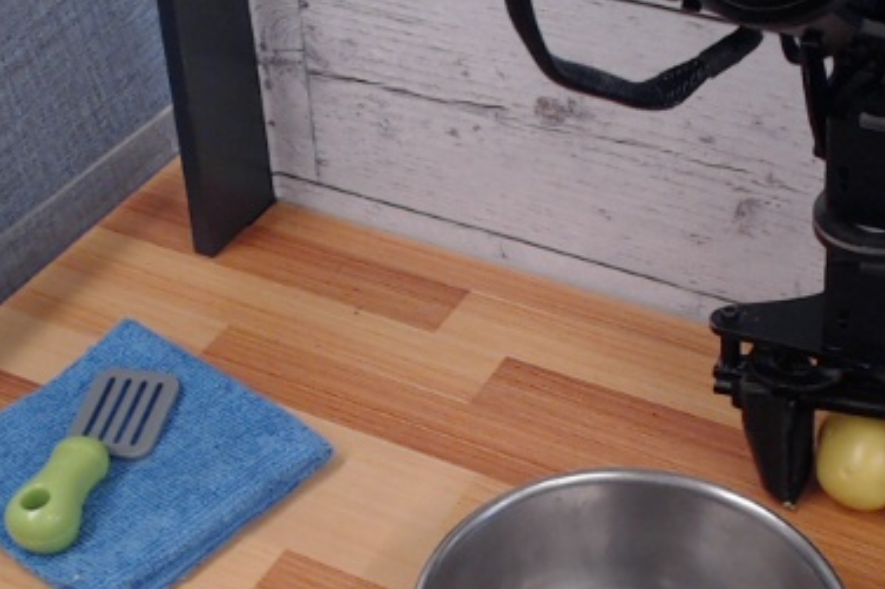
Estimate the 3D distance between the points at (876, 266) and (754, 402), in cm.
7.1
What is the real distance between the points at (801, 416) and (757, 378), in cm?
3.1
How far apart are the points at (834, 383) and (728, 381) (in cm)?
3.4
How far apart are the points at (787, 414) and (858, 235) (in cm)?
7.2
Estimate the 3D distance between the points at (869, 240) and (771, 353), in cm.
6.6
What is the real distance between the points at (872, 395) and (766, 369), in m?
0.033
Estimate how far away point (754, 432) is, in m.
0.459
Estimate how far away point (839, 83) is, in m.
0.392
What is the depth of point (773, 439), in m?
0.458
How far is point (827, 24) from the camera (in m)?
0.296
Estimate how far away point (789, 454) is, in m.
0.463
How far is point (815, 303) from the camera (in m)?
0.447
